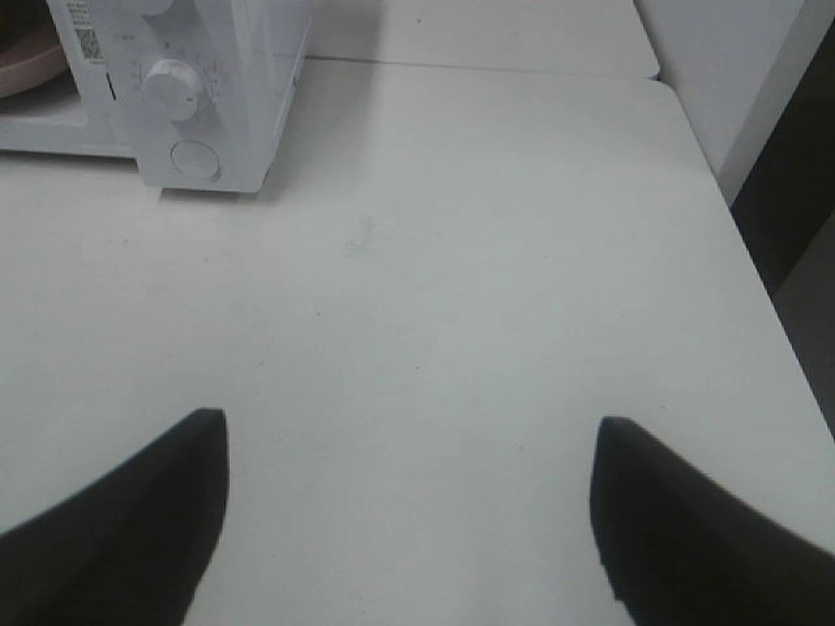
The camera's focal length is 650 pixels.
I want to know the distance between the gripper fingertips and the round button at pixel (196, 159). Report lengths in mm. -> about 435 millimetres
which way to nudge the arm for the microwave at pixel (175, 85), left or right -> left
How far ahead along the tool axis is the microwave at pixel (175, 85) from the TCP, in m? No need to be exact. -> about 0.36 metres
